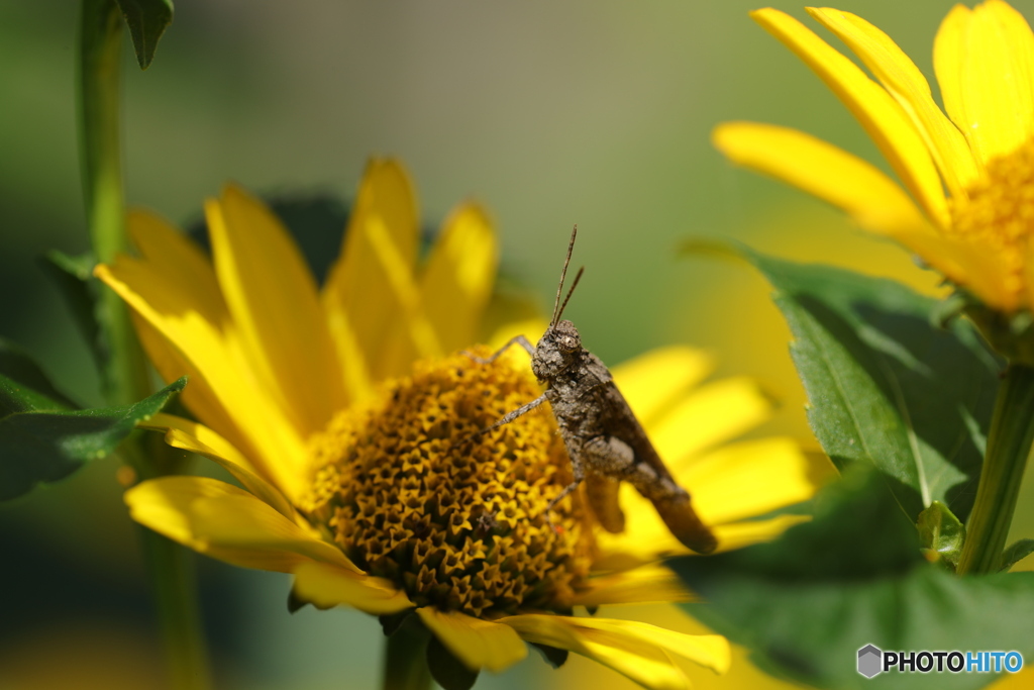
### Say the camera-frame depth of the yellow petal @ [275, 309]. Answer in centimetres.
Roughly 11.5 centimetres.

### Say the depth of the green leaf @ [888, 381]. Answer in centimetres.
Roughly 9.9 centimetres.

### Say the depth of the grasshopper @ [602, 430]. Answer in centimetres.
Roughly 11.4 centimetres.

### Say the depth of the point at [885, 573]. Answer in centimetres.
Roughly 7.9 centimetres.

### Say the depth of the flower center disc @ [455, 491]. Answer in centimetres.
Roughly 10.5 centimetres.

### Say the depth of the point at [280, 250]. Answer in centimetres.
Roughly 11.6 centimetres.

